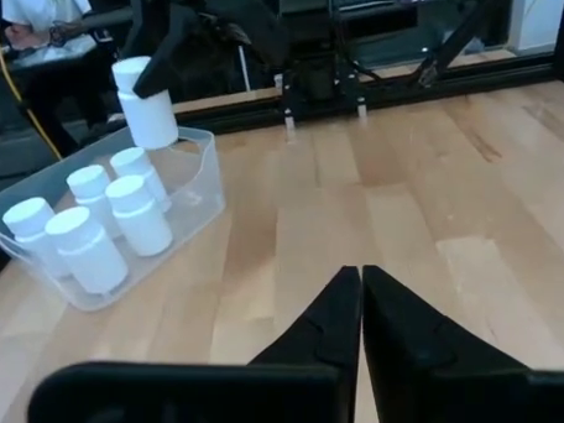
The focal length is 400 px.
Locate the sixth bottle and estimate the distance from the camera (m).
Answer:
(147,102), 0.355 m

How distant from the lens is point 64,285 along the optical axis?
13.62 inches

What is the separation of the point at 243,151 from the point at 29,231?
10.66 inches

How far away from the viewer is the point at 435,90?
55.8 centimetres

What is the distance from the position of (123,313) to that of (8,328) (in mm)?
103

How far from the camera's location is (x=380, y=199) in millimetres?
397

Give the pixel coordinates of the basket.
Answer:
(202, 156)

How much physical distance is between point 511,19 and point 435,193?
2307 millimetres

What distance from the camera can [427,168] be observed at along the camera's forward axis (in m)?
0.43

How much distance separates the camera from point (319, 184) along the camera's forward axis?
17.44 inches

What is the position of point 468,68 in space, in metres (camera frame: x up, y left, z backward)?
(0.218, -0.284, -0.591)

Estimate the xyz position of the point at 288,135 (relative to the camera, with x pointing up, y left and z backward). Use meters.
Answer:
(0.106, -0.011, -0.560)

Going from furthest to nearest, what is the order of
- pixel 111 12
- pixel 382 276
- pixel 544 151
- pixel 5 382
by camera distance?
pixel 111 12
pixel 544 151
pixel 5 382
pixel 382 276

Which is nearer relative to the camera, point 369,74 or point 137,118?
point 137,118

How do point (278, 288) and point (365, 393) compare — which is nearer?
point (365, 393)

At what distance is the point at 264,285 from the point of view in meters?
0.33

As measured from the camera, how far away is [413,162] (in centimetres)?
44.1

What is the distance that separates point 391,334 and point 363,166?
0.40 m

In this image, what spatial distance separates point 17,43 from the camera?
185.8cm
